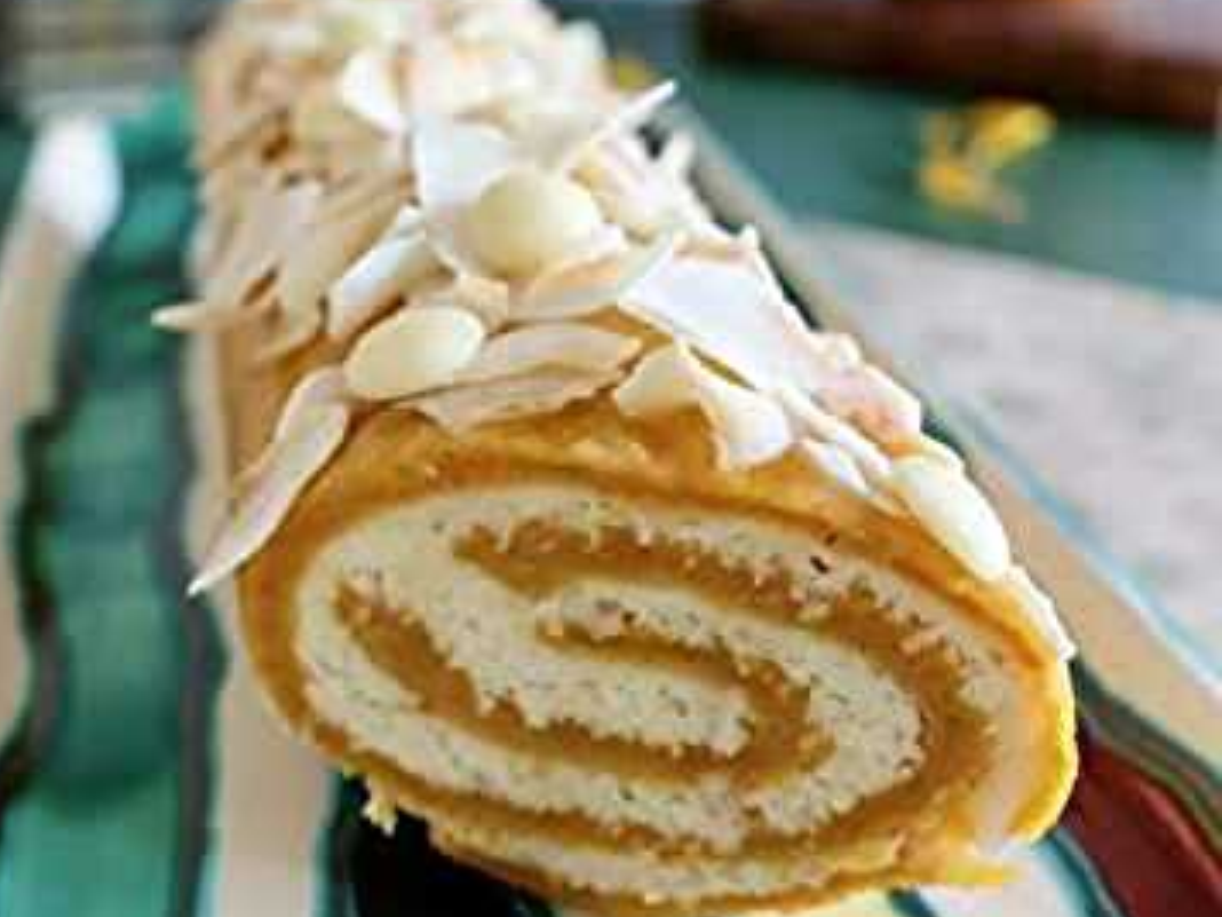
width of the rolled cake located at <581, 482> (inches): 4
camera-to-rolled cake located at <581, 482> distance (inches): 21
